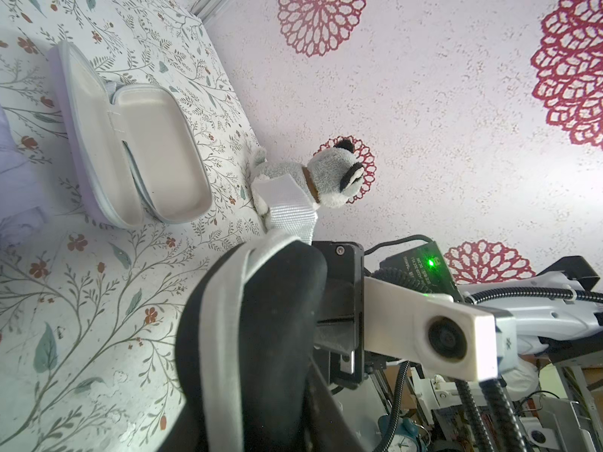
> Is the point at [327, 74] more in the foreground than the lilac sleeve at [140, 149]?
No.
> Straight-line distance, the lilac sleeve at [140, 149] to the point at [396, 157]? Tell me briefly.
Best guess: 56.4 centimeters.
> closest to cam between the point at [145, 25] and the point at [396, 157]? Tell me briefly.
The closer one is the point at [145, 25].
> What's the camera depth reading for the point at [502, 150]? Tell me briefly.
Close to 60.1 centimeters.
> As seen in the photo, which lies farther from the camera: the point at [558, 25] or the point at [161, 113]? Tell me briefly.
The point at [558, 25] is further.
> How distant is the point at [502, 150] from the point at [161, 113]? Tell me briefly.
That's roughly 67.2 centimeters.
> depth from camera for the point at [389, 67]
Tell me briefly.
The camera is 60.8 centimeters from the point at [389, 67].
